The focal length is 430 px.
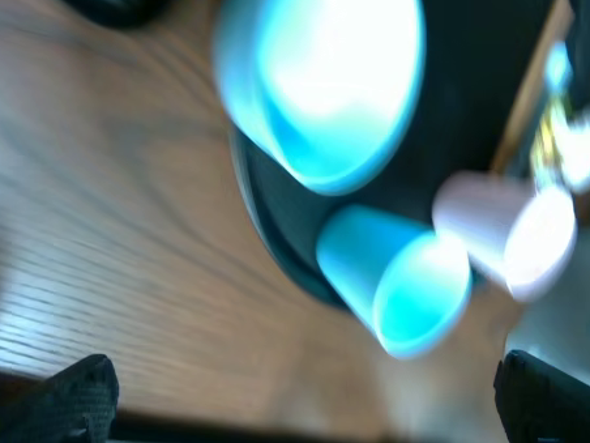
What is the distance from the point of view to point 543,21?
33.6 cm

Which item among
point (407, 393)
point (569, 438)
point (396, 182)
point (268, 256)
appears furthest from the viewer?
point (407, 393)

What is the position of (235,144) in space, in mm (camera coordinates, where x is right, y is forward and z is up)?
(-35, 253, 46)

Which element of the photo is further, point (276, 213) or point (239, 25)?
point (276, 213)

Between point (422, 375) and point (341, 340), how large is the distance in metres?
0.14

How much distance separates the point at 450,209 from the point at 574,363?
0.886ft

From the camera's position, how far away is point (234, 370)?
31.9 cm

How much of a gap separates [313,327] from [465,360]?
0.24m

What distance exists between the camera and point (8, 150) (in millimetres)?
203

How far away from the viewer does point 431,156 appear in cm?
33.2

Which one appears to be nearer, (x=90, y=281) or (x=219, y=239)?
(x=90, y=281)

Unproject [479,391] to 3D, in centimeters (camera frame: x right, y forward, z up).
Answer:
(23.5, 52.8, -21.6)

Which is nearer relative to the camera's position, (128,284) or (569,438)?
(569,438)

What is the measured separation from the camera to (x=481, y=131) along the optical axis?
0.35 meters

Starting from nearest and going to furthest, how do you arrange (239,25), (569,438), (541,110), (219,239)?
(569,438)
(239,25)
(219,239)
(541,110)

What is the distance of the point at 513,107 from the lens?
358mm

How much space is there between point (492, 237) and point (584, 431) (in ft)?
0.81

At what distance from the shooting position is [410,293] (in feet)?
0.94

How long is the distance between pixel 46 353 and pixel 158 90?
0.536 ft

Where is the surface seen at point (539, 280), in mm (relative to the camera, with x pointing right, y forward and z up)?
(187, 317, -45)

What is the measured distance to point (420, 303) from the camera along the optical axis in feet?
0.92

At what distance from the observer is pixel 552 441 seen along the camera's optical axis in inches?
3.06

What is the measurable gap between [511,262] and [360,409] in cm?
22.0
